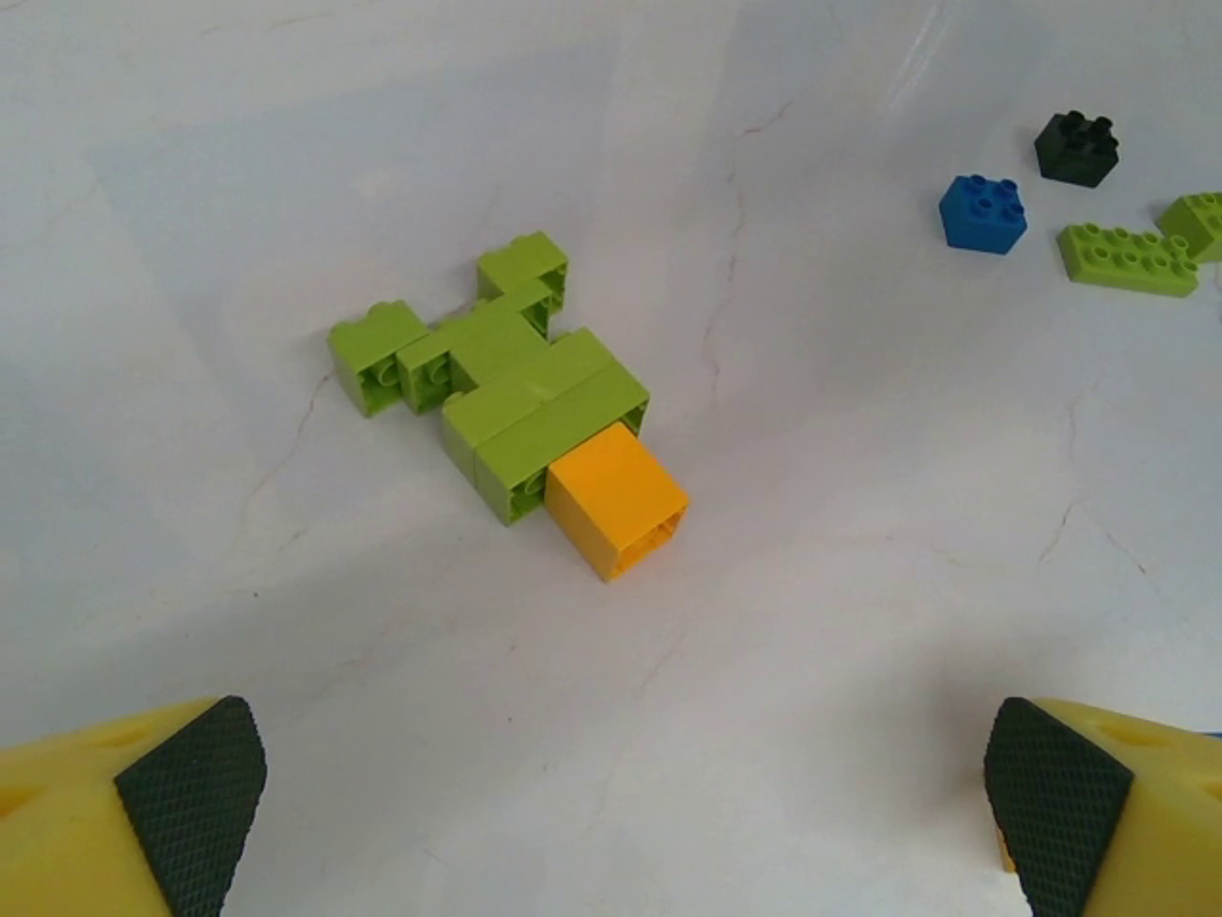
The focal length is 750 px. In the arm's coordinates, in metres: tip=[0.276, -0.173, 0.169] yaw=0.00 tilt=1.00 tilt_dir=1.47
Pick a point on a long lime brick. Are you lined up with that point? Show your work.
Long lime brick: at (1127, 258)
Going straight down, the gripper lands at: (551, 836)
Offset right in the picture ≈ 0.277 m
Offset up in the picture ≈ 0.256 m
Picture right, in the arm's axes = (cos(yaw), sin(yaw)) = (cos(0.00), sin(0.00)) = (1.000, 0.000)
Picture up, in the arm's axes = (-sin(yaw), cos(yaw)) = (0.000, 1.000)
Move = offset right × picture right + offset up × picture up = 0.277 × (1.000, 0.000) + 0.256 × (0.000, 1.000) = (0.277, 0.256) m
New position = tip + move = (0.276, -0.173) + (0.277, 0.256) = (0.553, 0.083) m
Distance to move = √(0.277² + 0.256²) = 0.377 m
Lined up (within 0.02 m)? 0.377 ≥ 0.02, so no
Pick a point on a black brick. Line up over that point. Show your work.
Black brick: at (1079, 148)
Going straight down, the gripper lands at: (551, 836)
Offset right in the picture ≈ 0.269 m
Offset up in the picture ≈ 0.327 m
Picture right, in the arm's axes = (cos(yaw), sin(yaw)) = (cos(0.00), sin(0.00)) = (1.000, 0.000)
Picture up, in the arm's axes = (-sin(yaw), cos(yaw)) = (0.000, 1.000)
Move = offset right × picture right + offset up × picture up = 0.269 × (1.000, 0.000) + 0.327 × (0.000, 1.000) = (0.269, 0.327) m
New position = tip + move = (0.276, -0.173) + (0.269, 0.327) = (0.545, 0.154) m
Distance to move = √(0.269² + 0.327²) = 0.423 m
Lined up already (within 0.02 m)? 0.423 ≥ 0.02, so no
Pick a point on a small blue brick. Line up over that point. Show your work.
Small blue brick: at (984, 211)
Going straight down, the gripper lands at: (551, 836)
Offset right in the picture ≈ 0.197 m
Offset up in the picture ≈ 0.267 m
Picture right, in the arm's axes = (cos(yaw), sin(yaw)) = (cos(0.00), sin(0.00)) = (1.000, 0.000)
Picture up, in the arm's axes = (-sin(yaw), cos(yaw)) = (0.000, 1.000)
Move = offset right × picture right + offset up × picture up = 0.197 × (1.000, 0.000) + 0.267 × (0.000, 1.000) = (0.197, 0.267) m
New position = tip + move = (0.276, -0.173) + (0.197, 0.267) = (0.473, 0.094) m
Distance to move = √(0.197² + 0.267²) = 0.332 m
Lined up already (within 0.02 m)? 0.332 ≥ 0.02, so no
